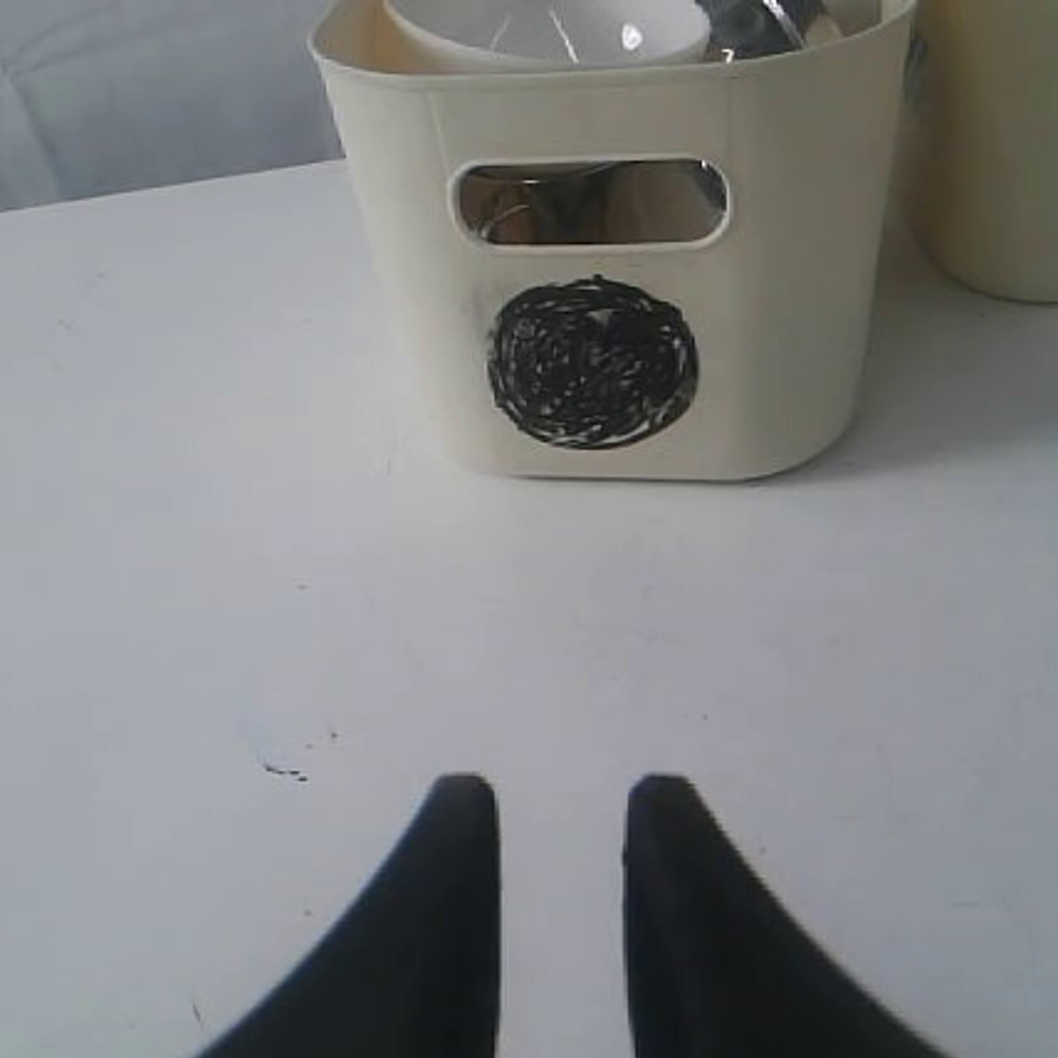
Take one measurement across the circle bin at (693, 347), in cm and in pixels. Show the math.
Real span ≈ 16.0 cm
Edge pixels: (369, 239), (878, 239)
Span in pixels = 878 - 369 = 509 px
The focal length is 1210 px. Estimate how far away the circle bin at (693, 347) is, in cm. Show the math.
Distance from the camera = focal length × real span / span in pixels = 1210 × 16.0 / 509 = 38.0 cm
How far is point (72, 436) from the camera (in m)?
0.514
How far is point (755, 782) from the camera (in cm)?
33.1
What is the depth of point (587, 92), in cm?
32.7
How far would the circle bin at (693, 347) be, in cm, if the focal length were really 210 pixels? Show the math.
Distance from the camera = focal length × real span / span in pixels = 210 × 16.0 / 509 = 6.6 cm
